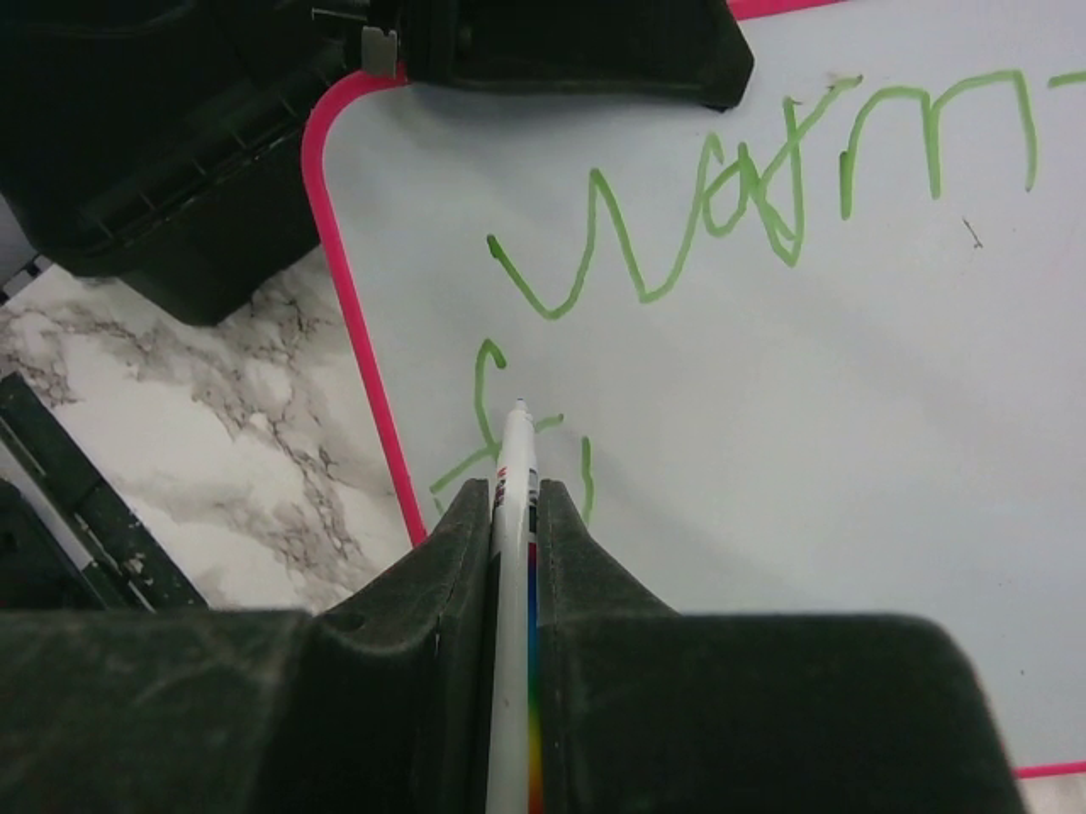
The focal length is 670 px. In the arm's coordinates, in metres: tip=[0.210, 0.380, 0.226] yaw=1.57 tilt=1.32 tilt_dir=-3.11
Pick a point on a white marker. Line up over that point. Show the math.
White marker: pixel (518, 479)
Spot straight below the gripper: (520, 498)
Offset right in the picture ≈ 0.000 m
Offset up in the picture ≈ 0.002 m
Picture right, in the arm's axes = (cos(yaw), sin(yaw)) = (cos(1.57), sin(1.57)) = (0.001, 1.000)
Picture up, in the arm's axes = (-sin(yaw), cos(yaw)) = (-1.000, 0.001)
Move = offset right × picture right + offset up × picture up = 0.000 × (0.001, 1.000) + 0.002 × (-1.000, 0.001) = (-0.002, 0.000) m
Goal = tip + move = (0.210, 0.380) + (-0.002, 0.000) = (0.208, 0.380) m
Distance to move = √((-0.002)² + 0.000²) = 0.002 m
Lined up to begin with (within 0.02 m)? 0.002 < 0.02, so yes
